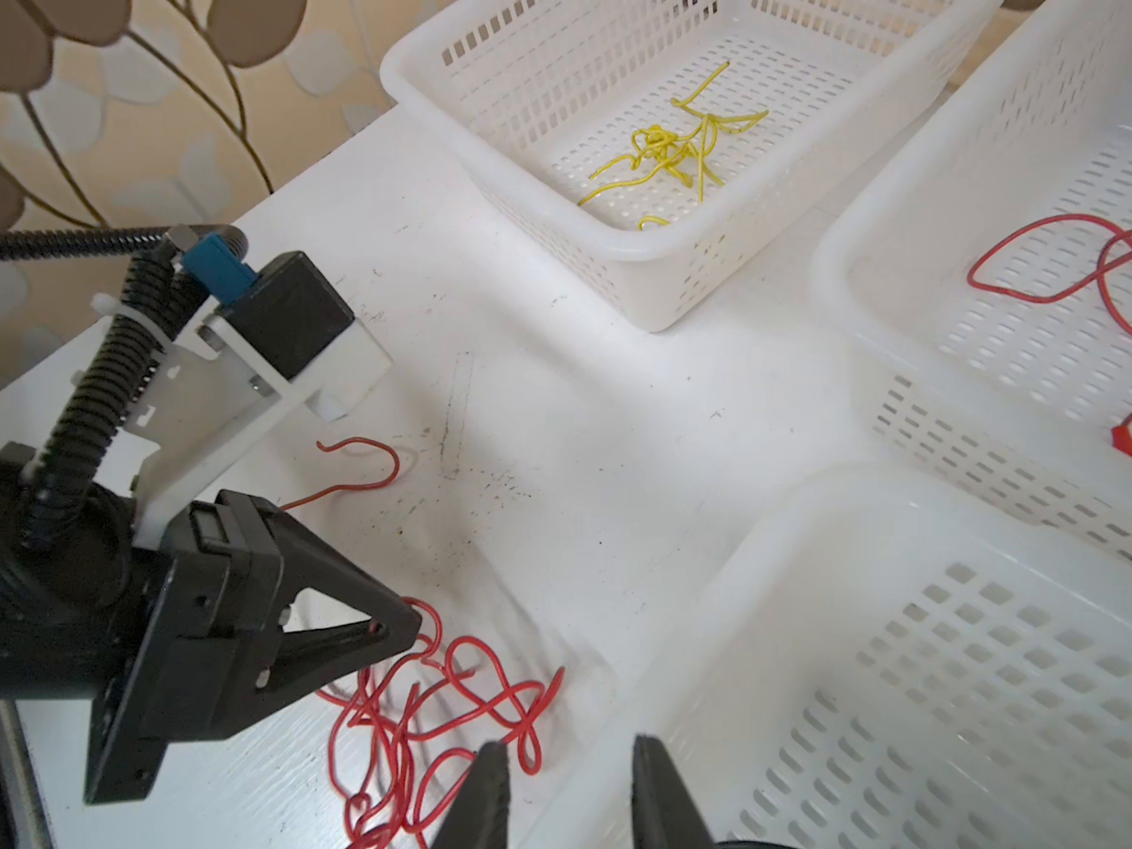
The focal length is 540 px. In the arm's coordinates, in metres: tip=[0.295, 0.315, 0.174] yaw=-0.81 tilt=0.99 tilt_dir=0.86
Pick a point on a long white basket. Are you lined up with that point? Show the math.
Long white basket: at (530, 81)
Going straight down, the gripper lands at: (595, 777)
Error right in the image ≈ -0.040 m
Error up in the image ≈ 0.427 m
Image right, in the arm's axes = (cos(yaw), sin(yaw)) = (cos(-0.81), sin(-0.81)) = (0.689, -0.724)
Image up, in the arm's axes = (-sin(yaw), cos(yaw)) = (0.724, 0.689)
Move = error right · image right + error up · image up = -0.040 · (0.689, -0.724) + 0.427 · (0.724, 0.689) = (0.282, 0.323) m
Target = tip + move = (0.295, 0.315) + (0.282, 0.323) = (0.577, 0.638) m
Length of the move = √(0.282² + 0.323²) = 0.429 m
Lined up (within 0.02 m)? 0.429 ≥ 0.02, so no
